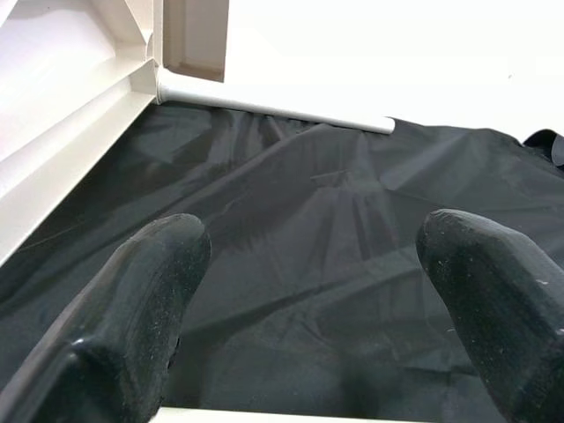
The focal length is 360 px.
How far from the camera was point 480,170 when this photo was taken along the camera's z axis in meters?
0.52

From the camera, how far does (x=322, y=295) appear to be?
0.838 feet

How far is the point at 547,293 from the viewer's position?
6.0cm

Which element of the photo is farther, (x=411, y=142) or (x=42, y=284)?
(x=411, y=142)

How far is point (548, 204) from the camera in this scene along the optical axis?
1.500 feet

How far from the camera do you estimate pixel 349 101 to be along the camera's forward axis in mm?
656

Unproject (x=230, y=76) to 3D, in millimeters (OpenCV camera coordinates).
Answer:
(-99, -240, 632)

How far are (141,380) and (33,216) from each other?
222mm

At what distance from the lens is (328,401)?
19.1 centimetres

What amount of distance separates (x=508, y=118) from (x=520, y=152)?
0.08 meters

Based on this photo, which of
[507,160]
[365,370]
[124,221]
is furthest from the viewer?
[507,160]

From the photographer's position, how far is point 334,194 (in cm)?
38.6

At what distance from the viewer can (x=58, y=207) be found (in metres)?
0.30

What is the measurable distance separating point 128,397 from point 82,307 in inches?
0.67

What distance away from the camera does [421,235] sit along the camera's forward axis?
102 millimetres

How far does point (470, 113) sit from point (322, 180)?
16.83 inches

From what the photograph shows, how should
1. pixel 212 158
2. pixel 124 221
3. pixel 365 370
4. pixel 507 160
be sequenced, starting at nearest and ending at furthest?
pixel 365 370 → pixel 124 221 → pixel 212 158 → pixel 507 160

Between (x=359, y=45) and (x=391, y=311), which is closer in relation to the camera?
(x=391, y=311)

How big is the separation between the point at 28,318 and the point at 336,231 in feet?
0.77

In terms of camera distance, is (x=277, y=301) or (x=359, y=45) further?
(x=359, y=45)

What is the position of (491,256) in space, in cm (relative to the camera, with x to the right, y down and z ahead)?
(4.1, 0.9, 7.1)

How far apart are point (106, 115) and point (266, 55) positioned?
327 mm

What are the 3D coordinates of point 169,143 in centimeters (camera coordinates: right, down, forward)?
(-14.0, -8.2, 42.9)
